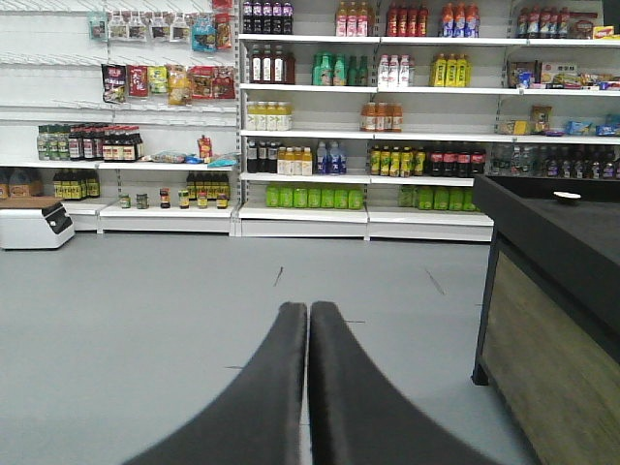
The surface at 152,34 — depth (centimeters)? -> ~324.5 centimeters
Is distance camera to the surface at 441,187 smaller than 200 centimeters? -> Nope
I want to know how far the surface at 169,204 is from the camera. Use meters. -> ~3.315 meters
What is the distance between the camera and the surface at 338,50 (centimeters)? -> ~323.1 centimeters
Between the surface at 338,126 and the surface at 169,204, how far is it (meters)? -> ~1.300 meters
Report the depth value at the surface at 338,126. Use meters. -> ~3.390 meters
